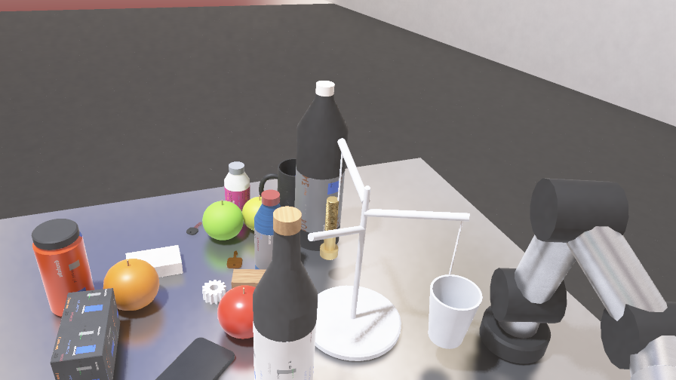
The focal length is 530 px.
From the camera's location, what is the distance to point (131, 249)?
3.155ft

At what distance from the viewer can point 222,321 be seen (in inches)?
30.36

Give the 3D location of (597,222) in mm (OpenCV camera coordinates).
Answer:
(300, 37, 616)

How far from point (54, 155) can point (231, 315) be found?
204.2cm

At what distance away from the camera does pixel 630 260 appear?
2.000 ft

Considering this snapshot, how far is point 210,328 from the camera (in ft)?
2.672

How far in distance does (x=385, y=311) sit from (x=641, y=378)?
1.259 feet

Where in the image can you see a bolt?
(330,224)

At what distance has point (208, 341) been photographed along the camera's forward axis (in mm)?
781

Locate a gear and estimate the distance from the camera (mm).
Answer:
(213, 291), 855 mm

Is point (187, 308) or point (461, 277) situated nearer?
point (461, 277)

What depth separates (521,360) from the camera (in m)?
0.787

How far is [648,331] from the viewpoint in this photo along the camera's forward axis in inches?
22.78

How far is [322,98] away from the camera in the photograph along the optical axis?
865 mm

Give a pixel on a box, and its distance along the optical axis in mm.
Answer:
(87, 337), 692 mm

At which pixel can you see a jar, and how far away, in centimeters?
(61, 261), 75.5 centimeters

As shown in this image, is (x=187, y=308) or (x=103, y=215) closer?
(x=187, y=308)

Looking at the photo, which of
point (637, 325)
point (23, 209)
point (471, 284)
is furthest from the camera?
point (23, 209)

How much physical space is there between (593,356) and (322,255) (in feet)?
1.475

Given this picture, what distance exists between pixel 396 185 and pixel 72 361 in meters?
0.757

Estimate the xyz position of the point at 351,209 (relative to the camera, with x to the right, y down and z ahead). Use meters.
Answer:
(0.028, 0.041, 1.121)
